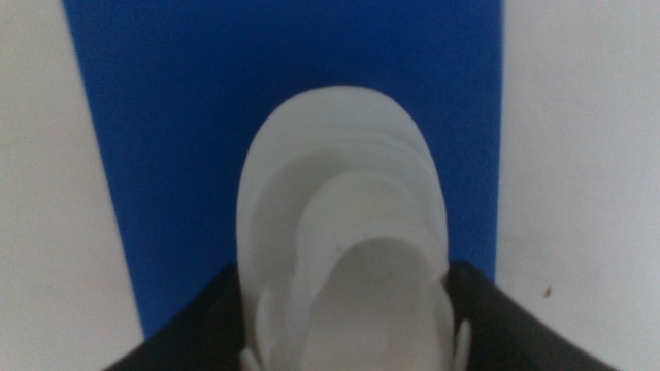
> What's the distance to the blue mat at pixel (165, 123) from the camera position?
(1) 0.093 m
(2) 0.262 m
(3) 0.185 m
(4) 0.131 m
4
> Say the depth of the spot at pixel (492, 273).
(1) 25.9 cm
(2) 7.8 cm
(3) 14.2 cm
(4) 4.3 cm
3
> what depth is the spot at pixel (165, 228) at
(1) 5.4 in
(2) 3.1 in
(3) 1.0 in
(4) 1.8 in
1
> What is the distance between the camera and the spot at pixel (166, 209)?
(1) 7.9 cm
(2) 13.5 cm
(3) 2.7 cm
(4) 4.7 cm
2
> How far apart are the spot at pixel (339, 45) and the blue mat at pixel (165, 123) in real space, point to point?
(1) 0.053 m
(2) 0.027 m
1
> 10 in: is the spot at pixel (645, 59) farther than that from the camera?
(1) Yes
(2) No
2
